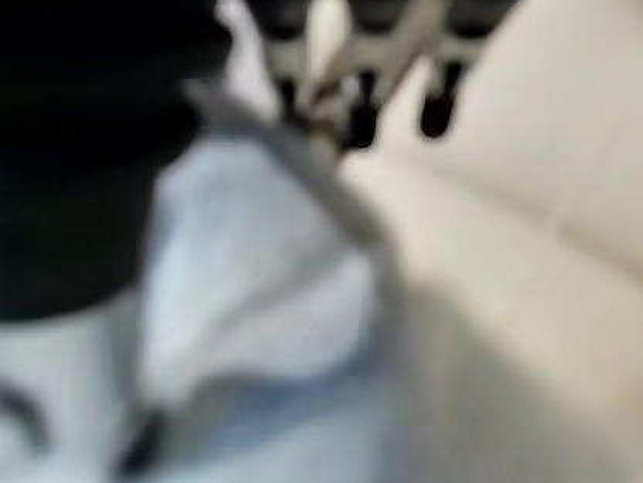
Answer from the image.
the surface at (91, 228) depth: 6.9 cm
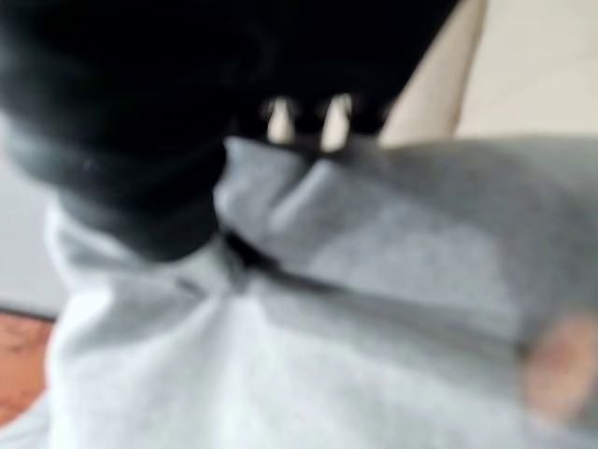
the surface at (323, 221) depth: 9.4 cm
